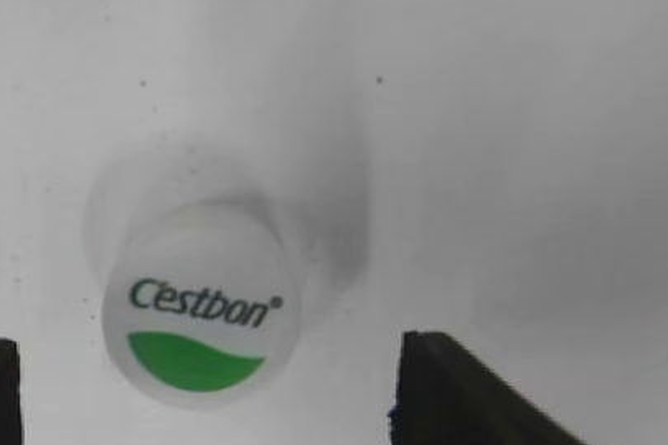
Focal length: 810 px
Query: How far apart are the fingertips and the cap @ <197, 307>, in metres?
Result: 0.016 m
